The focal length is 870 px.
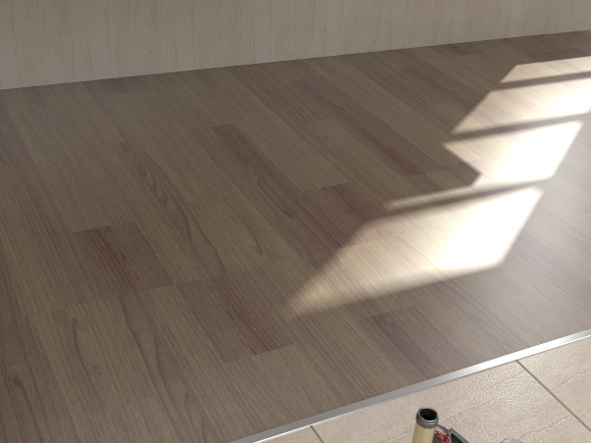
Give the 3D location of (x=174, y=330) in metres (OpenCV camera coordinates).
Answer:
(-0.25, 0.23, 1.85)

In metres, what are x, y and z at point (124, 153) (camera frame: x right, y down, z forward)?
(-0.49, -0.20, 2.51)

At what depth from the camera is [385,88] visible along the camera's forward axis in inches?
123

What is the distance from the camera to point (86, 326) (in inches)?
72.4

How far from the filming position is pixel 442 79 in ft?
10.6

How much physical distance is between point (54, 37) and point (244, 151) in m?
0.77

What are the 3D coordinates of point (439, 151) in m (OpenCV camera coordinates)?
(0.45, -0.22, 2.71)

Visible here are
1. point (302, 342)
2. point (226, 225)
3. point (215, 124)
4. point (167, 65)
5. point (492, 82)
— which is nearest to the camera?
point (302, 342)

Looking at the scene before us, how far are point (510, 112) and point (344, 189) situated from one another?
90cm

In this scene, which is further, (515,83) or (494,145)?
(515,83)

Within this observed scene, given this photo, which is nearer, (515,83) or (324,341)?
(324,341)

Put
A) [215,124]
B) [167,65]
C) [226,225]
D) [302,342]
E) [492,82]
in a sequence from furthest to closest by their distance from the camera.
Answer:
[492,82], [167,65], [215,124], [226,225], [302,342]

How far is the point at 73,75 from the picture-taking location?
2.90 metres

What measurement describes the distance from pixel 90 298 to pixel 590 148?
68.1 inches

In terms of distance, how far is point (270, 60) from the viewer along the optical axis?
323 cm

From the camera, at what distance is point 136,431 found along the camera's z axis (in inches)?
63.1

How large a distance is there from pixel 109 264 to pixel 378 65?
164 centimetres

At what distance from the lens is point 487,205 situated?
2441 millimetres

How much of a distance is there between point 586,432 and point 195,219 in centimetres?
107

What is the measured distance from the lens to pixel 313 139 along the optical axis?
8.87 ft

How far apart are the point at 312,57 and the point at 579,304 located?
161cm

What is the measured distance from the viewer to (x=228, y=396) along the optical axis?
1.70 m

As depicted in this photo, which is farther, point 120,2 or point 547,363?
point 120,2
